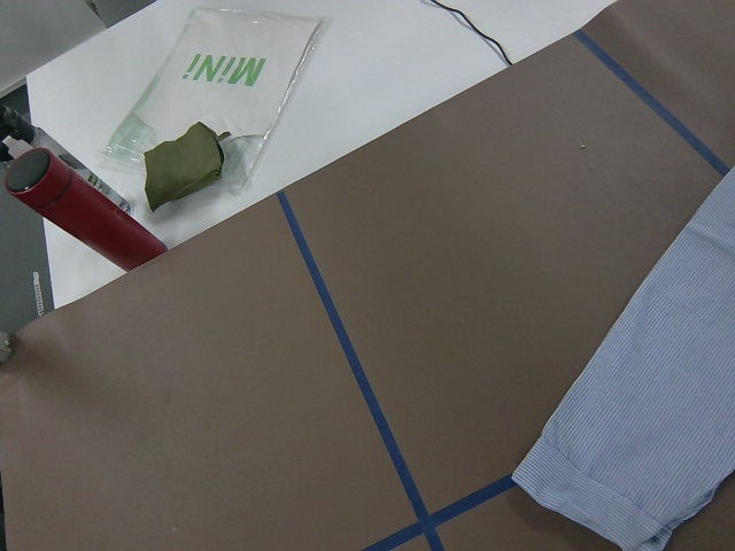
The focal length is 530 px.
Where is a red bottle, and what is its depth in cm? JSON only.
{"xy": [69, 212], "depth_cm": 62.4}
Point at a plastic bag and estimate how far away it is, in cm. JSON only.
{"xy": [219, 85], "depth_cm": 91.0}
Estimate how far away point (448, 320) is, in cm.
51.9
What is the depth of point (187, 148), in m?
0.82
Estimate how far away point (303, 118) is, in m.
0.83
